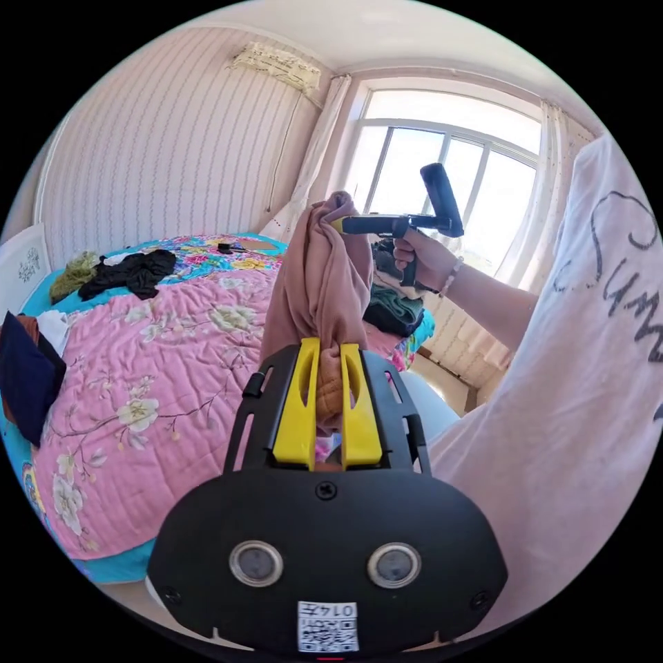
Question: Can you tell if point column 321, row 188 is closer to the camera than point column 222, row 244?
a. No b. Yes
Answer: a

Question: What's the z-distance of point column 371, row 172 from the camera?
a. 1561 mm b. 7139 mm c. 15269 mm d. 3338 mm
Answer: a

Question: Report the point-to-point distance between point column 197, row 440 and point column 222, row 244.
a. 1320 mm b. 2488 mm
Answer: a

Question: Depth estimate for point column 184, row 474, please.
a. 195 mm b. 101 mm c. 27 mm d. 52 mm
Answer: a

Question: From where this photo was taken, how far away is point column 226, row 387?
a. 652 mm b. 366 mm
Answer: b

